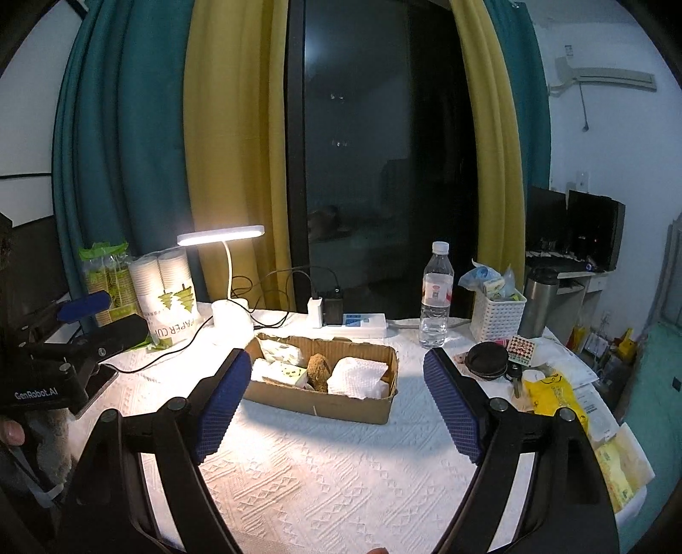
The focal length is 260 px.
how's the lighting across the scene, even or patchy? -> It's patchy, with a bright pool around the lamp and darker edges.
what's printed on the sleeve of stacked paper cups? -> It has green tree shapes printed on it.
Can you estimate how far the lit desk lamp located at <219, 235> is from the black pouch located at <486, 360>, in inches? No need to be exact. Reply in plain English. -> distance from the black pouch located at <486, 360> to the lit desk lamp located at <219, 235> is roughly 20 in
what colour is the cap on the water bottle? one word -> White
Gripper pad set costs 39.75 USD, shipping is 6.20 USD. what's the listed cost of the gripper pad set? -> 39.75 USD
